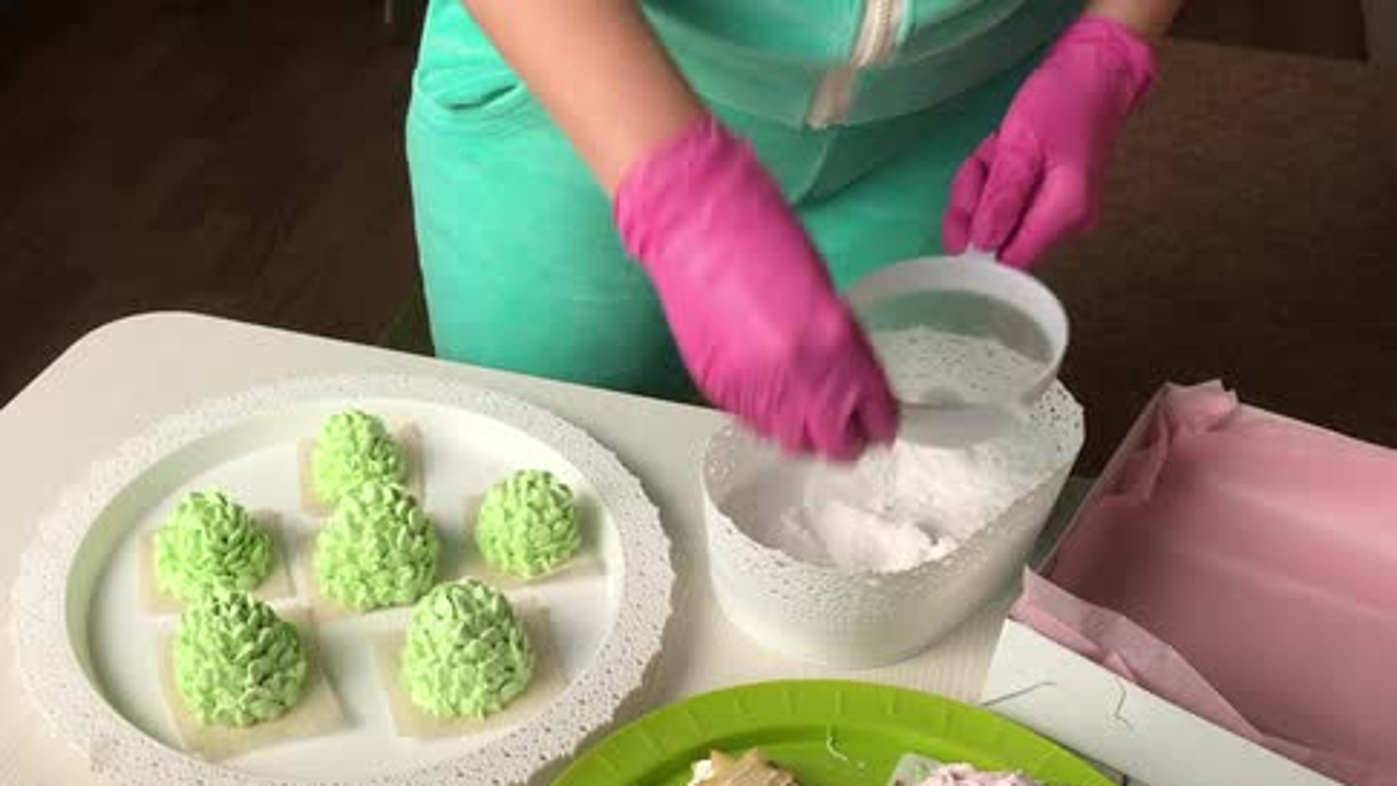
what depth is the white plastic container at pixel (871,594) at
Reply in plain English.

Looking through the camera, the white plastic container at pixel (871,594) is about 116.2 cm away.

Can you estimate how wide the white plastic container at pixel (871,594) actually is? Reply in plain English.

The physical width of the white plastic container at pixel (871,594) comes out to 16.6 cm.

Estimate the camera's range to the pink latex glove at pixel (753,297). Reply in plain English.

The pink latex glove at pixel (753,297) lies at roughly 108.3 cm from the camera.

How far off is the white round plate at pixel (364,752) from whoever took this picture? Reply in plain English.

The range from the camera to the white round plate at pixel (364,752) is 117.1 cm.

